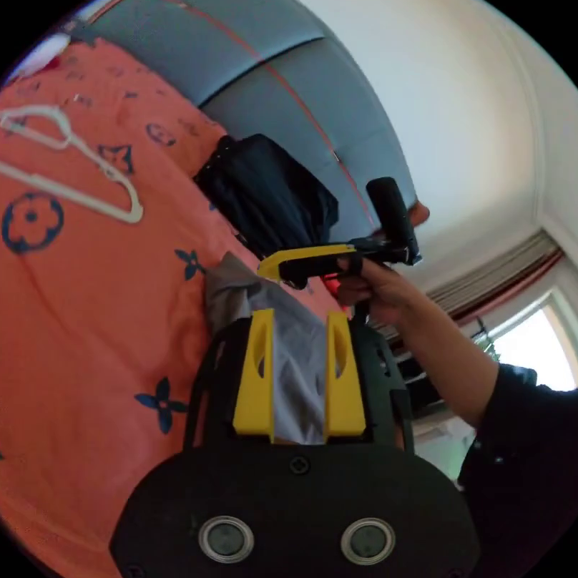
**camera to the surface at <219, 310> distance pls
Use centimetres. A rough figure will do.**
21 cm

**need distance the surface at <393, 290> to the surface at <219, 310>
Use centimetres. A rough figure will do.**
19 cm

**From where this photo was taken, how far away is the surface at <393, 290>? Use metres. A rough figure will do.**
0.20 m

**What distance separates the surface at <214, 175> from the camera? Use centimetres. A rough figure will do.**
31 cm

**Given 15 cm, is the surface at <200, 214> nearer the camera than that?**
no

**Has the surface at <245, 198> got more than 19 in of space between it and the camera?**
no

